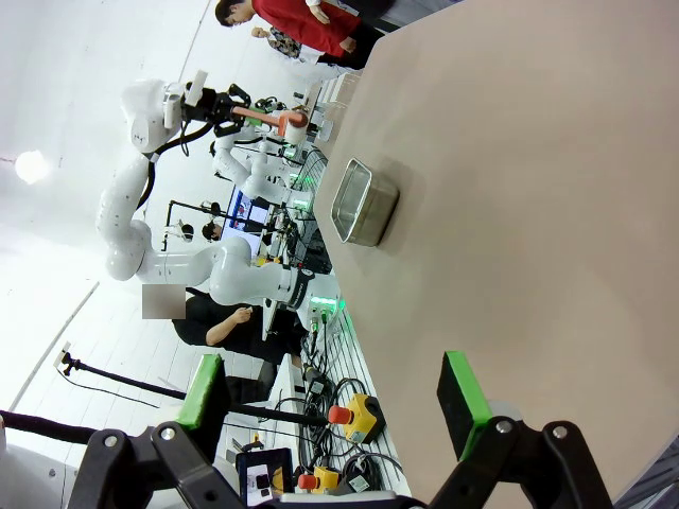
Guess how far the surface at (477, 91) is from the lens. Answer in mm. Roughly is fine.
446

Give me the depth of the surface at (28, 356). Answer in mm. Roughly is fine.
2493

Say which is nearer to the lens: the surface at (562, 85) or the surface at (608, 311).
surface at (608, 311)

